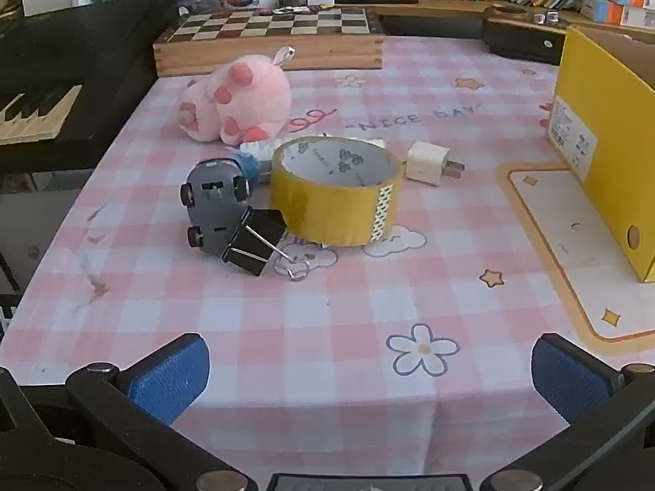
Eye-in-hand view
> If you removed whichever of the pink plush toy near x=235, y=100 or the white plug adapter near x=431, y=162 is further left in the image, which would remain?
The white plug adapter.
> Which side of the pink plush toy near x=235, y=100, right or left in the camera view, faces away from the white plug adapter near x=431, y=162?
Left.
